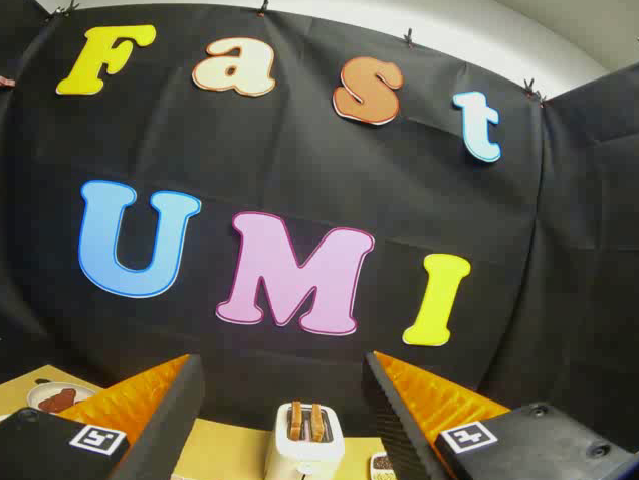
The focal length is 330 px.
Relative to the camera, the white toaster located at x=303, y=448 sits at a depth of 18.0in.
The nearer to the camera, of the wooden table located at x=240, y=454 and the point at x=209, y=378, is the wooden table located at x=240, y=454.
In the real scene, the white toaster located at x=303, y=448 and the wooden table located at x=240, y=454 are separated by 9.0in, point to point.
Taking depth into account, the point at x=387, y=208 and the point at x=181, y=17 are 34.4in apart.
